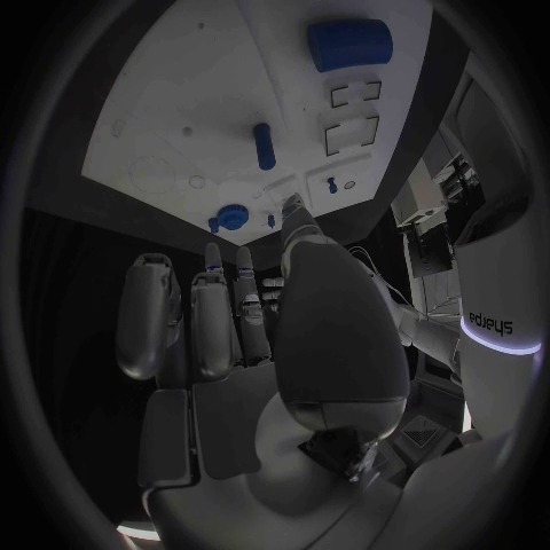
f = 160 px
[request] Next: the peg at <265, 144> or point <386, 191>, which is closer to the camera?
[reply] The peg at <265, 144>.
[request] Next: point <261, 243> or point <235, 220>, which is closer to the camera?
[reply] Point <235, 220>.
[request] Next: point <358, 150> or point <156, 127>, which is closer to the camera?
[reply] Point <156, 127>.
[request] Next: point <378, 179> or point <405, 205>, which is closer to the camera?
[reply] Point <378, 179>.
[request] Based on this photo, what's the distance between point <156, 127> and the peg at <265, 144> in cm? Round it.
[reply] Roughly 10 centimeters.
